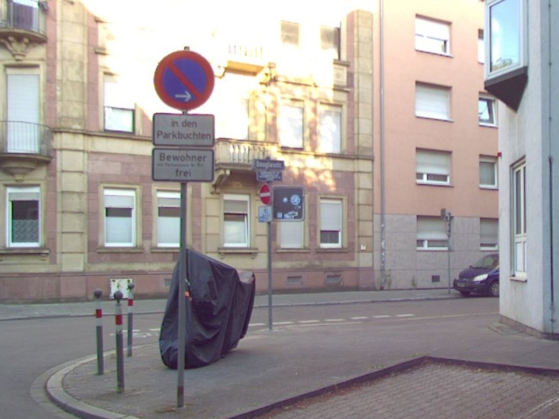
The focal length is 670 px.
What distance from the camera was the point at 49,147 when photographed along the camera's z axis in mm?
21307

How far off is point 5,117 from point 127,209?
14.4 feet

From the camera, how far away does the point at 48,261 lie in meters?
21.0

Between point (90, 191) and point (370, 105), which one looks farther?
point (370, 105)

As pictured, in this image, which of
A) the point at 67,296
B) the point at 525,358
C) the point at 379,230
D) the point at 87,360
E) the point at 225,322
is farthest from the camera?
the point at 379,230

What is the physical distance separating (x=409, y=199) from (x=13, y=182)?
1449cm

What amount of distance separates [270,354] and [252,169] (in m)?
4.34

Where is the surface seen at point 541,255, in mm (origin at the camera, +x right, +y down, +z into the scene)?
(4157, 698, 10246)

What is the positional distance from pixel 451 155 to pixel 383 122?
12.2 feet

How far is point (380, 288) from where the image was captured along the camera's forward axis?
2616 cm

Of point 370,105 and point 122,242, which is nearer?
point 122,242

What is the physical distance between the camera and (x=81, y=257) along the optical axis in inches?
840

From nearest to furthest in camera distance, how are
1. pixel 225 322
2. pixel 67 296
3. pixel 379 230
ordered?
pixel 225 322 < pixel 67 296 < pixel 379 230

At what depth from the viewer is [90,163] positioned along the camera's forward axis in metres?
21.8

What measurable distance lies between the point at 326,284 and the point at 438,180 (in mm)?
7278

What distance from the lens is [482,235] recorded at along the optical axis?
29.0 meters

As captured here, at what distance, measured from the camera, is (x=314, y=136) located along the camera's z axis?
83.4ft

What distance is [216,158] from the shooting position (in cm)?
652

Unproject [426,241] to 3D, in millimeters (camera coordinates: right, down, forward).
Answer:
(6228, 1283, 27663)

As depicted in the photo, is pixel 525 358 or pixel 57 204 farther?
pixel 57 204

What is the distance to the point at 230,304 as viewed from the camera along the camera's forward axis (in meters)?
9.28

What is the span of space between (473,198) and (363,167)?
19.0 ft

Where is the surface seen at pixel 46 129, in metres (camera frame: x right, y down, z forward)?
(-6.90, -2.31, 21.24)
